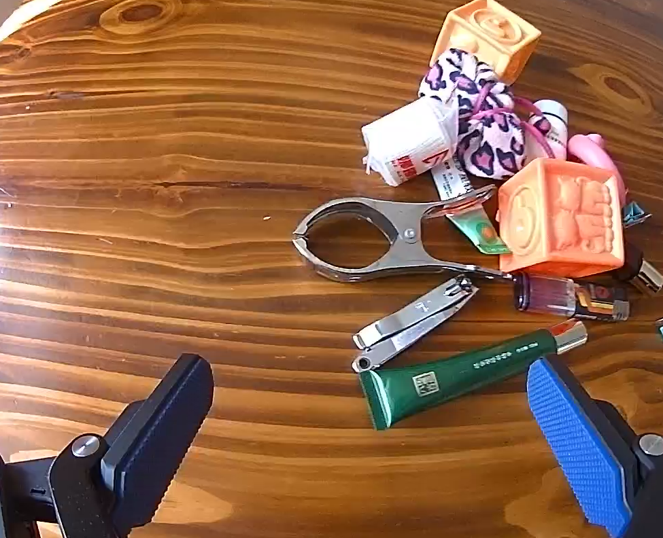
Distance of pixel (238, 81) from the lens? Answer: Looks like 26 centimeters.
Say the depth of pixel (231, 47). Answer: Maybe 28 centimeters.
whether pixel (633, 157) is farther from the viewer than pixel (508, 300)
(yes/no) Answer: Yes
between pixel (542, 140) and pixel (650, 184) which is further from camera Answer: My answer is pixel (650, 184).
